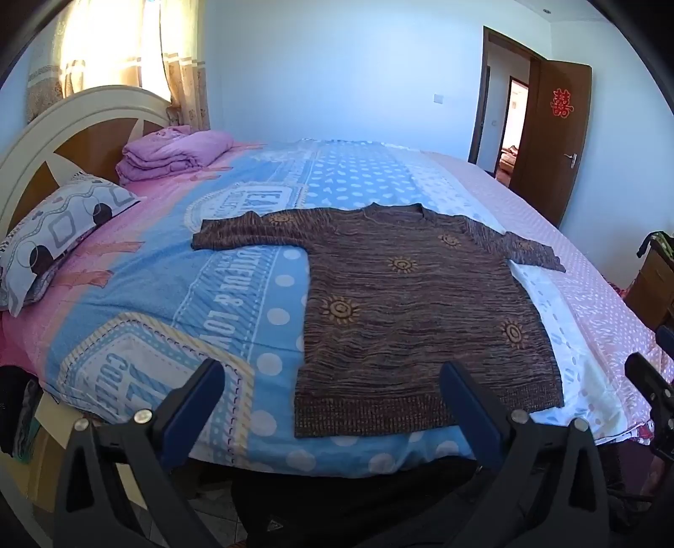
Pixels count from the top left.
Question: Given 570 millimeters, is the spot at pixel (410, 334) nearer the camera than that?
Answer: Yes.

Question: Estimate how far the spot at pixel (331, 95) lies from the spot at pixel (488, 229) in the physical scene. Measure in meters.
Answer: 2.082

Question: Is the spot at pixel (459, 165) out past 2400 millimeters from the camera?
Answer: No.

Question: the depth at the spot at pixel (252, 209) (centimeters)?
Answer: 59.0

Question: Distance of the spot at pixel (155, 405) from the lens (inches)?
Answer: 8.8

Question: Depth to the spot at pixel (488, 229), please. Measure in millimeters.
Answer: 557

